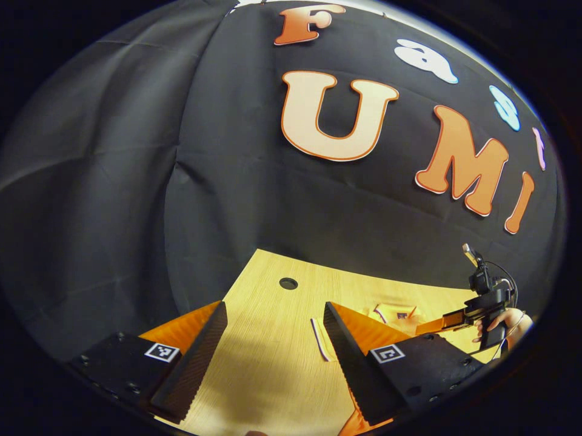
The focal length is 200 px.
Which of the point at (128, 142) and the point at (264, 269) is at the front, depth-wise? the point at (128, 142)
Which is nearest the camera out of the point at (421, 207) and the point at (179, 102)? the point at (179, 102)
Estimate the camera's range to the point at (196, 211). 546 mm
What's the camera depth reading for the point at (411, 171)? 461 mm
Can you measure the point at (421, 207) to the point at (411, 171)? 129 mm
